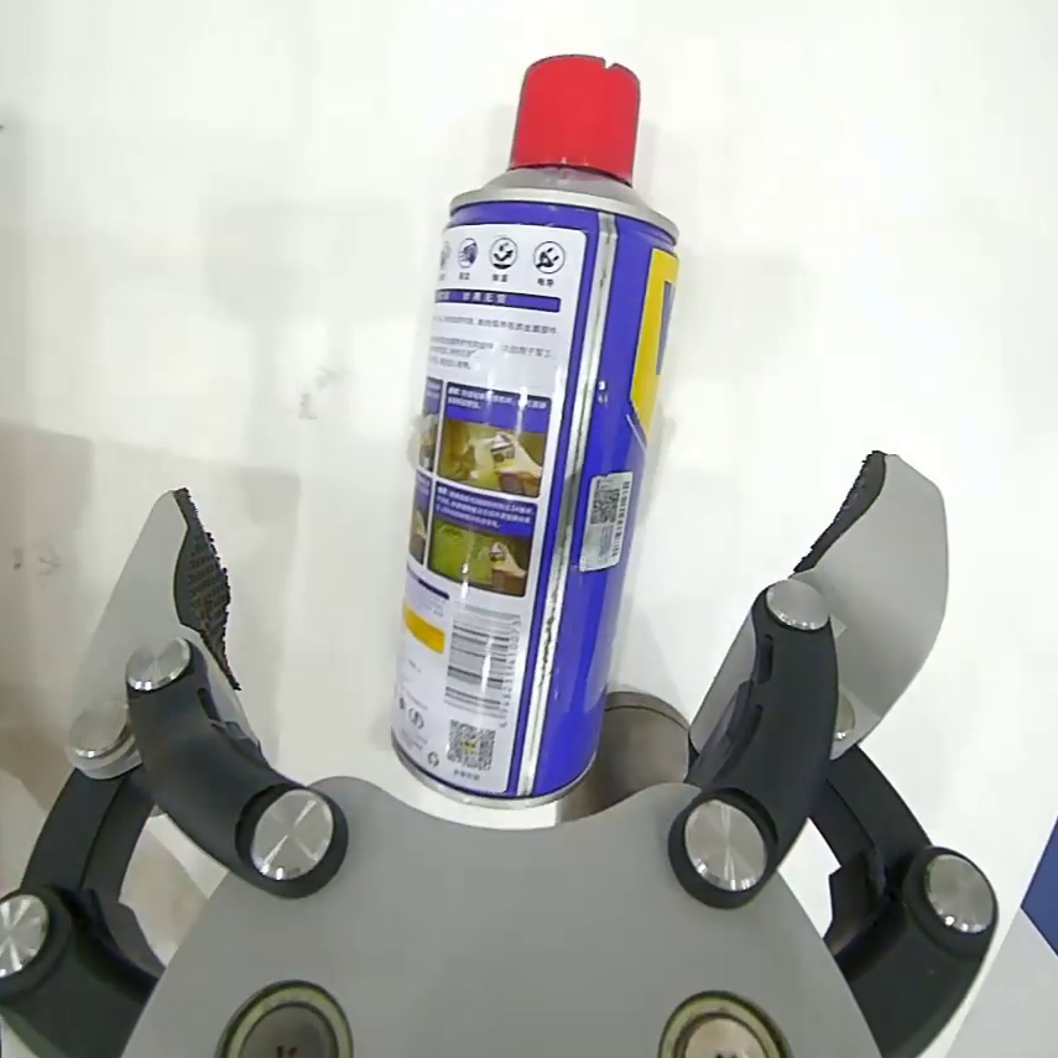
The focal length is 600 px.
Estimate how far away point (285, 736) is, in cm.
23.8
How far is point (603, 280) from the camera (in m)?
0.13
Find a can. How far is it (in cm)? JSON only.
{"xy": [515, 420], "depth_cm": 13.9}
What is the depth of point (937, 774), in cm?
20.8
